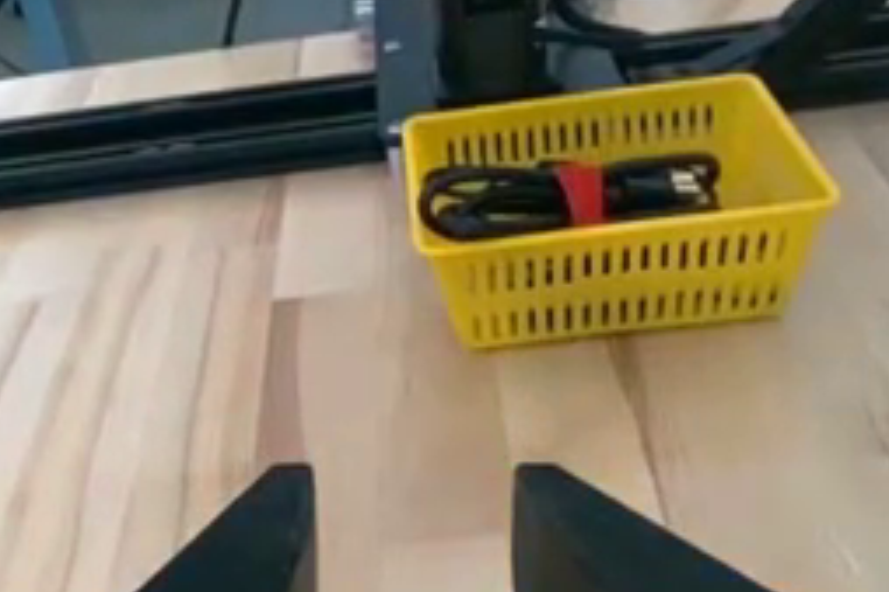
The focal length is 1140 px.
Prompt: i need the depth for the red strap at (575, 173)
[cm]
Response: 43.5 cm

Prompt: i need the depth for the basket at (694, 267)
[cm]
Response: 42.0 cm

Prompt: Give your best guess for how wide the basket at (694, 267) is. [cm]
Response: 15.1 cm

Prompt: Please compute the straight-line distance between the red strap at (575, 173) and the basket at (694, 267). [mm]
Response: 57 mm

